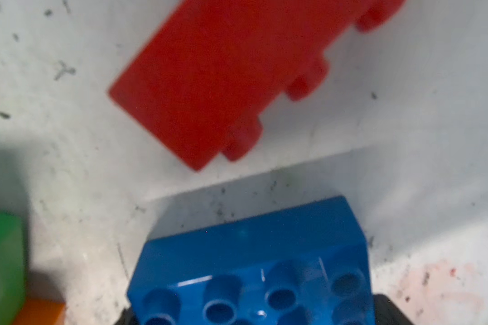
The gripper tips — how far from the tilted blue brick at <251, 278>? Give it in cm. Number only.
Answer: 2.0
